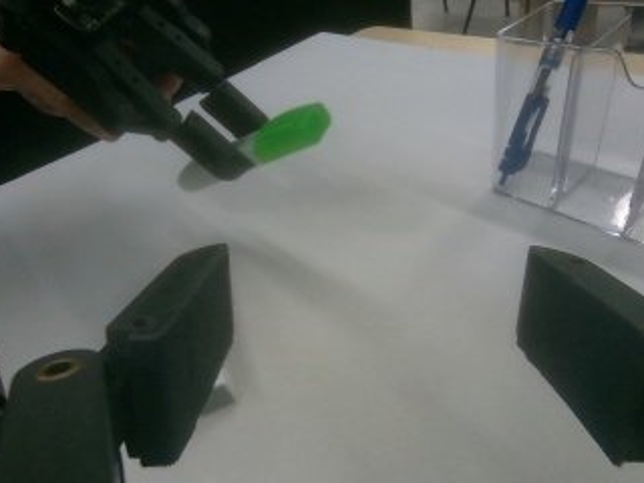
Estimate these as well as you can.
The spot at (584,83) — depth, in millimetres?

205 mm.

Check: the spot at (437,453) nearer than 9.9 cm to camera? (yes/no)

No.

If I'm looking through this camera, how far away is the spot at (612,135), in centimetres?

20.8 cm.

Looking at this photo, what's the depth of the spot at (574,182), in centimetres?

24.1 cm.

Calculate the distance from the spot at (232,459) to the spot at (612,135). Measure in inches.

9.3 in.

